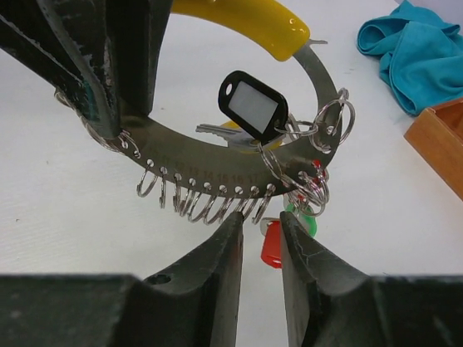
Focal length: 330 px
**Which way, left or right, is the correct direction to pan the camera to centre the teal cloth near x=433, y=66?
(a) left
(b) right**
(b) right

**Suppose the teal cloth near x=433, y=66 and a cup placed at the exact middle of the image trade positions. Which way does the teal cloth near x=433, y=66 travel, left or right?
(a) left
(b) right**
(a) left

